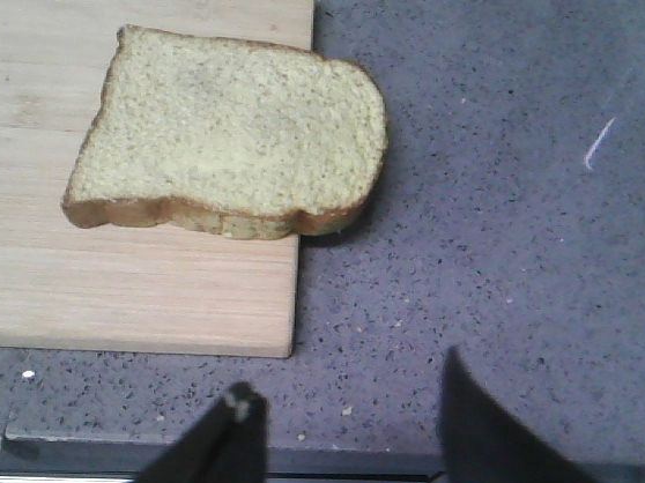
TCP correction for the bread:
52 mm to the left and 31 mm up
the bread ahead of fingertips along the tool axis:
181 mm
